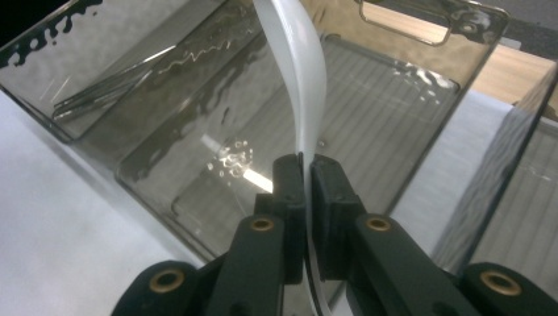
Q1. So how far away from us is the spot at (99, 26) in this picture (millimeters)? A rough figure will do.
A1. 315 mm

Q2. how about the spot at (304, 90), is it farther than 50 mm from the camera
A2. yes

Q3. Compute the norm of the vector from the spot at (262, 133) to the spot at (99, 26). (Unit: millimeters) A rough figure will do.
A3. 224 mm

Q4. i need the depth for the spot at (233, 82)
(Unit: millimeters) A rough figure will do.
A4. 236 mm

